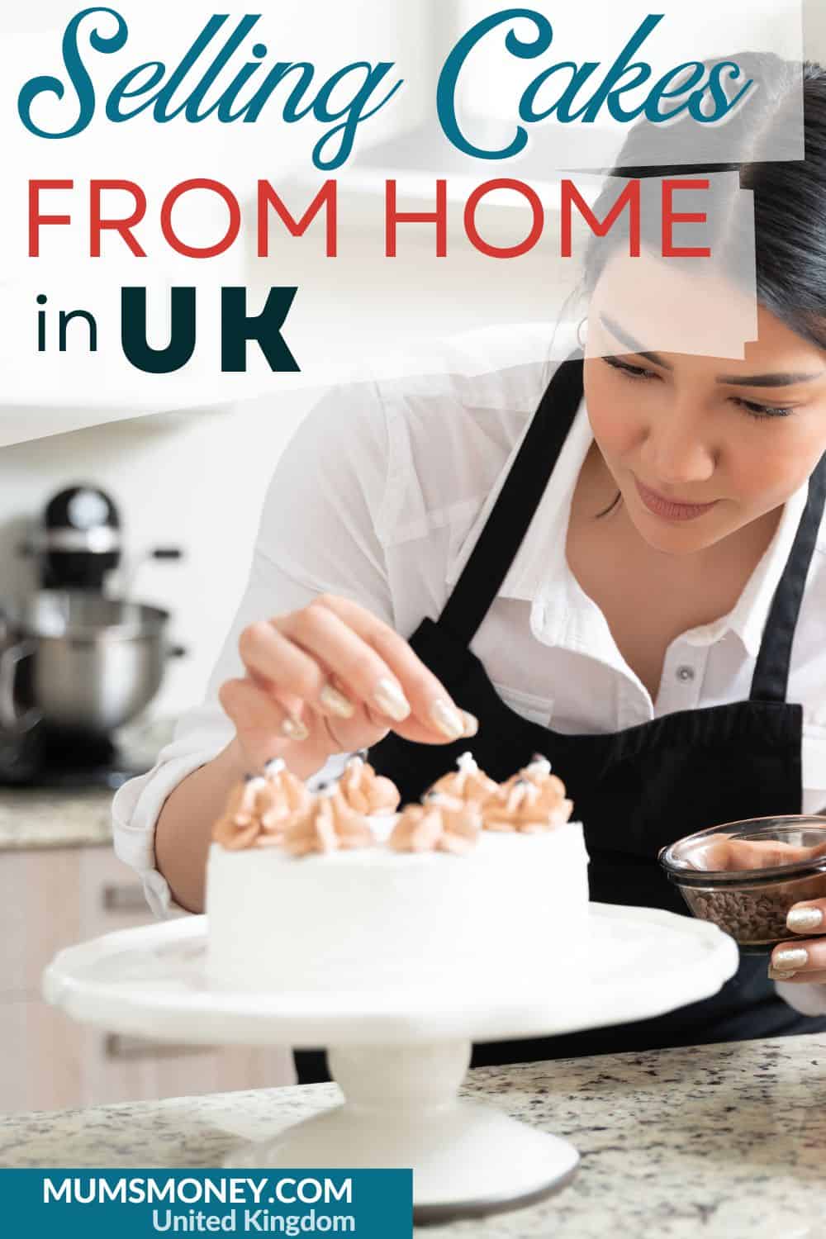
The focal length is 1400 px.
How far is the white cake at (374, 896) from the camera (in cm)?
75.3
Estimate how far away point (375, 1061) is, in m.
0.777
